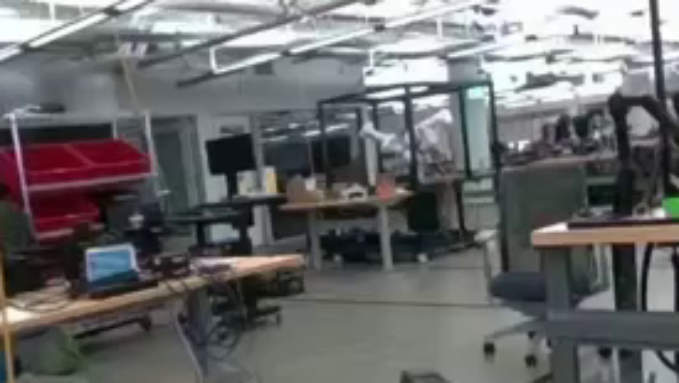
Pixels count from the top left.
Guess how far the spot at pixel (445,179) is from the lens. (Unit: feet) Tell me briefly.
From the lens, the spot at pixel (445,179) is about 18.8 feet away.
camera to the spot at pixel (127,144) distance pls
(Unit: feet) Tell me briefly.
From the lens, the spot at pixel (127,144) is about 17.9 feet away.
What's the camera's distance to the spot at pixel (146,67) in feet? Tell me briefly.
The spot at pixel (146,67) is at a depth of 18.5 feet.
